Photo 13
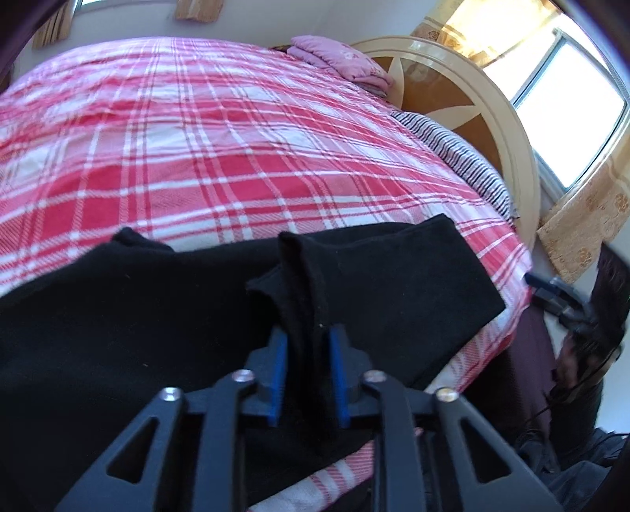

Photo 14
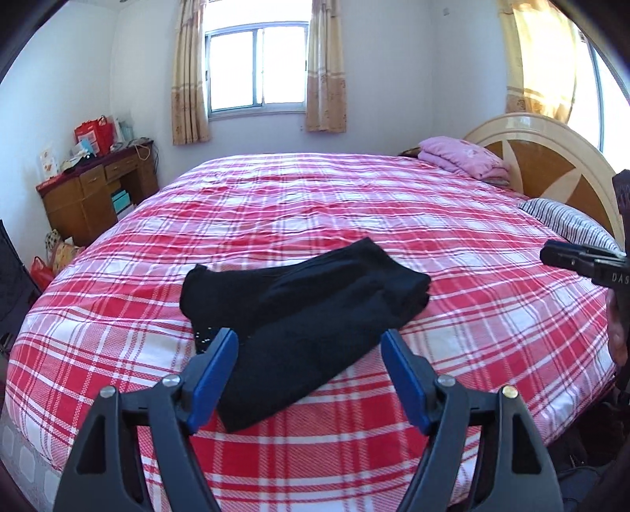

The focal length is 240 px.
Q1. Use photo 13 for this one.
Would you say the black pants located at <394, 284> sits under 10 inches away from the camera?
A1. yes

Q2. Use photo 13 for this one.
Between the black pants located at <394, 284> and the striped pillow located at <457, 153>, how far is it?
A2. I'd say 29.7 inches.

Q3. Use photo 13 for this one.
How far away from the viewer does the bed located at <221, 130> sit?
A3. The camera is 8.7 inches from the bed located at <221, 130>.

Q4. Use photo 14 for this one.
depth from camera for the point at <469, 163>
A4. Around 36.6 inches.

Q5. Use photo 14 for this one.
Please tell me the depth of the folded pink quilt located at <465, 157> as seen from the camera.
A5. The folded pink quilt located at <465, 157> sits about 37.6 inches away.

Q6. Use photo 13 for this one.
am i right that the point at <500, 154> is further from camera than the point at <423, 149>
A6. yes

